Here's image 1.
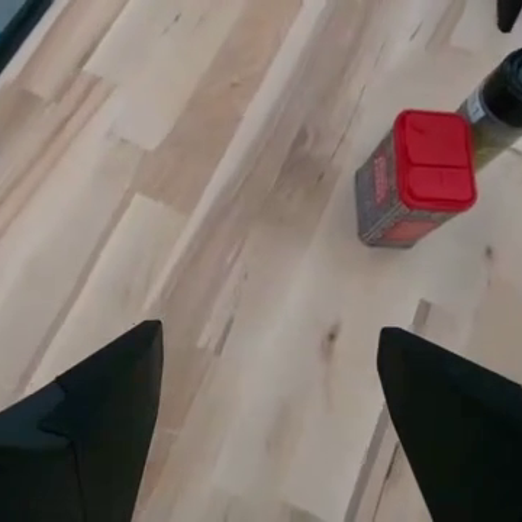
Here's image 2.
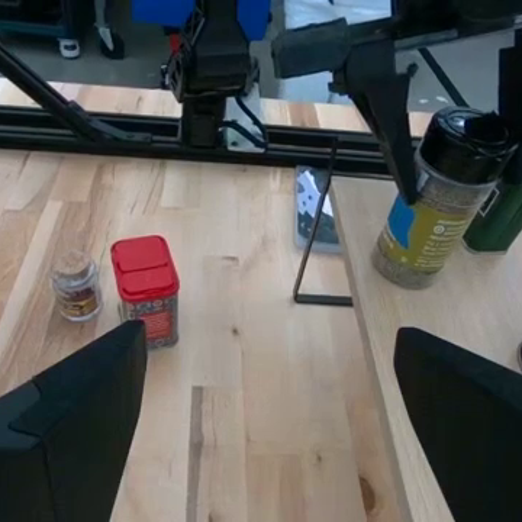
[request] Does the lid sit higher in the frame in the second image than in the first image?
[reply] no
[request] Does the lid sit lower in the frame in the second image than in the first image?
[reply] yes
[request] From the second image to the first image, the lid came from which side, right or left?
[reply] left
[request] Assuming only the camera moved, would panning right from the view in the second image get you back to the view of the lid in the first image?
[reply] no
